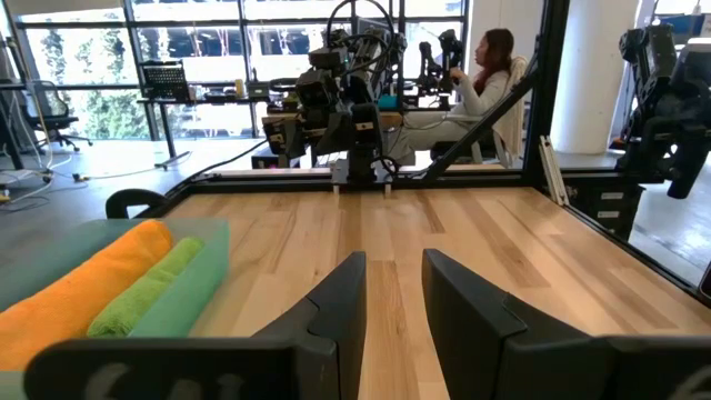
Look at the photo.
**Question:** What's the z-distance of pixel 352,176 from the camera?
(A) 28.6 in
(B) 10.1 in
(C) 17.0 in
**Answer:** A

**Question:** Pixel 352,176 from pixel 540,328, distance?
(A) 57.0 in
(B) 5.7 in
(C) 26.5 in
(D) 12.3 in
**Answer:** C

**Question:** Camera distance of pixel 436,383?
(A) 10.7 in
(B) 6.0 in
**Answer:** A

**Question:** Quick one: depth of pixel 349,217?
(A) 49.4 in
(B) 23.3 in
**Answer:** B

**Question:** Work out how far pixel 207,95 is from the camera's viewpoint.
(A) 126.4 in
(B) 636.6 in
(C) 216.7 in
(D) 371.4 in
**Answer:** A

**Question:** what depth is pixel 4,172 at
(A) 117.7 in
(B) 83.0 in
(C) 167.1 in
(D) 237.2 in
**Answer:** A

